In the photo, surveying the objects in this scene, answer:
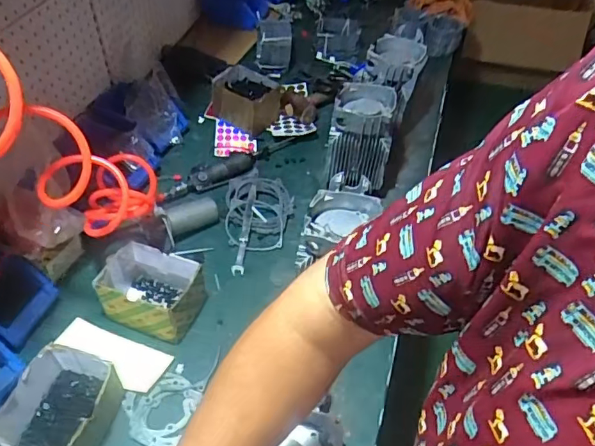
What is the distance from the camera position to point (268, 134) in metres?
1.197

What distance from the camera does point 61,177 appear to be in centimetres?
78.9

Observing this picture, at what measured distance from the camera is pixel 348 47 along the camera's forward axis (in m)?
1.444

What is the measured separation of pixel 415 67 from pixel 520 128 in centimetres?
92.7

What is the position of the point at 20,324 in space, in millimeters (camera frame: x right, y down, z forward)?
(-442, 162, 781)

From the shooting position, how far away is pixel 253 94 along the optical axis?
1.179m

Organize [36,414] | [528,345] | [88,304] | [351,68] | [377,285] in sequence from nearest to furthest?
1. [528,345]
2. [377,285]
3. [36,414]
4. [88,304]
5. [351,68]

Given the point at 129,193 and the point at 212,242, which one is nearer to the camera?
the point at 129,193

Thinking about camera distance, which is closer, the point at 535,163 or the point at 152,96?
the point at 535,163

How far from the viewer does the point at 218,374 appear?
38.0cm

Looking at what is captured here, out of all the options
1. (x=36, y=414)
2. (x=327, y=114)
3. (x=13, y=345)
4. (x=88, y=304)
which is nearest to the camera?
(x=36, y=414)

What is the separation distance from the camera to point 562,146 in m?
0.223

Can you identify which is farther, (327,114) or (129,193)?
(327,114)

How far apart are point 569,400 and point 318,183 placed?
92.9 centimetres

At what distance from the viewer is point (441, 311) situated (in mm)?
302

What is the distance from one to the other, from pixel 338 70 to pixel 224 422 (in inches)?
47.53

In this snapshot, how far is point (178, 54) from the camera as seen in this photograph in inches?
50.59

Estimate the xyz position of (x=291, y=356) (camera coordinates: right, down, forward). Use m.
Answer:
(-0.005, 0.100, 0.366)

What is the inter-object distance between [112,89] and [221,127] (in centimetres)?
25.2

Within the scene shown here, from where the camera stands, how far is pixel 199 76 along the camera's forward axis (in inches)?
53.42

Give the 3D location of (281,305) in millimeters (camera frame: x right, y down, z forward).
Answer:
(-12, 65, 384)

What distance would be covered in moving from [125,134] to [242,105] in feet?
0.873

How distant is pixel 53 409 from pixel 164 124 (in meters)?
0.610
